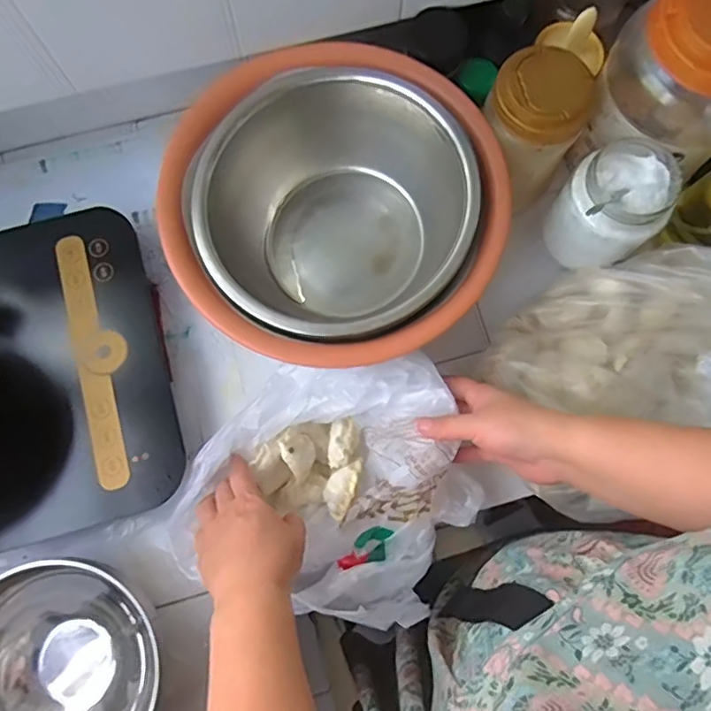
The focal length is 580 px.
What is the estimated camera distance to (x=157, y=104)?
0.643 meters

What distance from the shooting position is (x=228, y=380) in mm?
591

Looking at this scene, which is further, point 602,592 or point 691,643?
point 602,592

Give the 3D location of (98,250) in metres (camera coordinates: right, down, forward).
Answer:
(-0.249, -0.102, 0.560)

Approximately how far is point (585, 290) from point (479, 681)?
37.5 cm

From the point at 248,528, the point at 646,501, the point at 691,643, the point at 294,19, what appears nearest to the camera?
the point at 691,643

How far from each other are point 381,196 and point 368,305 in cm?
12.2

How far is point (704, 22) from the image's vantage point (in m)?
0.461

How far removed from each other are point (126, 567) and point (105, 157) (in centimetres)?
43.3

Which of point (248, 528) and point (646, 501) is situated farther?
point (248, 528)

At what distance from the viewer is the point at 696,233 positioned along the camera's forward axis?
0.580 metres

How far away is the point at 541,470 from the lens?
42.7cm

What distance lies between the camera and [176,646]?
52.9 centimetres

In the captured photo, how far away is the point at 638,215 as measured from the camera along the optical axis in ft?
1.605

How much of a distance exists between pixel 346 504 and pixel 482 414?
156 millimetres

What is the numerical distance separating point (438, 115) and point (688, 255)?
0.853ft

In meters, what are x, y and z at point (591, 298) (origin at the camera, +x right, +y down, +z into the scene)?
(0.227, -0.055, 0.556)

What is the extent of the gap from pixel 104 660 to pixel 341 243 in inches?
17.39

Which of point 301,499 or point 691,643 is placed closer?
point 691,643

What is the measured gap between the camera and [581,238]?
53.8 cm

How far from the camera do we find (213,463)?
50.8 cm

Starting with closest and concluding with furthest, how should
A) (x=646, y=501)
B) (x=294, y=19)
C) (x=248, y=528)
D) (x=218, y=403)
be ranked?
(x=646, y=501), (x=248, y=528), (x=294, y=19), (x=218, y=403)

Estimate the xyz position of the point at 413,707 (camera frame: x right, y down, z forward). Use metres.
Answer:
(0.045, 0.277, 0.454)
